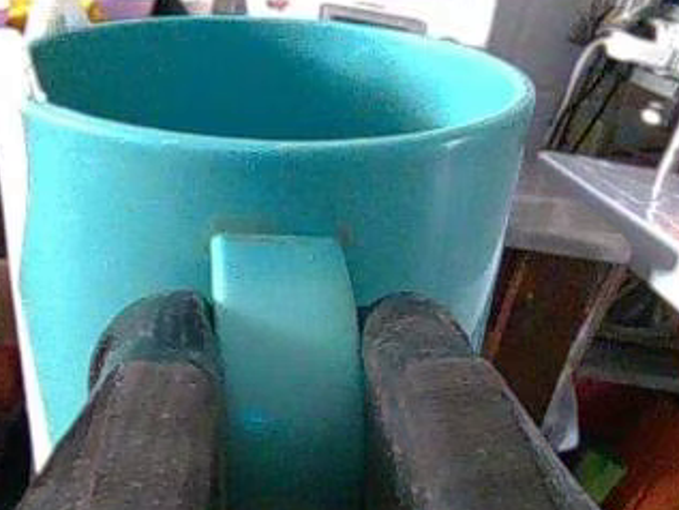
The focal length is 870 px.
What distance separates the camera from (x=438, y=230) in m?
0.107

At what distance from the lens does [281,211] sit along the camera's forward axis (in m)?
0.096

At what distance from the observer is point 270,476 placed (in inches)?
3.16

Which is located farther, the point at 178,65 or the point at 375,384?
the point at 178,65

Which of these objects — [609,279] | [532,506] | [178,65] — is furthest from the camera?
[609,279]

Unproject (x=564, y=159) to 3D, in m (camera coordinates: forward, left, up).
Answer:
(0.962, -0.234, 0.099)

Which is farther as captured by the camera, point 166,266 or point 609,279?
point 609,279

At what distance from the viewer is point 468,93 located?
0.499 feet

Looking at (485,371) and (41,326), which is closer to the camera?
(485,371)

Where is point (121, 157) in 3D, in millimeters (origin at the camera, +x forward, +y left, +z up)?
(94, 24, 11)

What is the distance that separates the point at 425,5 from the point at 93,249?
3.201 feet

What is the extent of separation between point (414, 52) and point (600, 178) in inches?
31.20

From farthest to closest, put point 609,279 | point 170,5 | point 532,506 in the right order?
1. point 170,5
2. point 609,279
3. point 532,506

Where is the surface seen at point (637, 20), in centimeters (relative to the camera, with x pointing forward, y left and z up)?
(114.5, -36.2, 28.8)

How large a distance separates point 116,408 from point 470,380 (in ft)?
0.101

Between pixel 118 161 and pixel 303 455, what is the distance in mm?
38

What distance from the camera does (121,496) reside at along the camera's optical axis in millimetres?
60

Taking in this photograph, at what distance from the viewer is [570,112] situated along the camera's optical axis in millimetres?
1204

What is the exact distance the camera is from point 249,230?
9.6 centimetres

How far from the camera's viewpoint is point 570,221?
691mm

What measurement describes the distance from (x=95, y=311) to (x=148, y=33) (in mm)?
68

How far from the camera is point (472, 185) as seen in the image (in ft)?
0.356
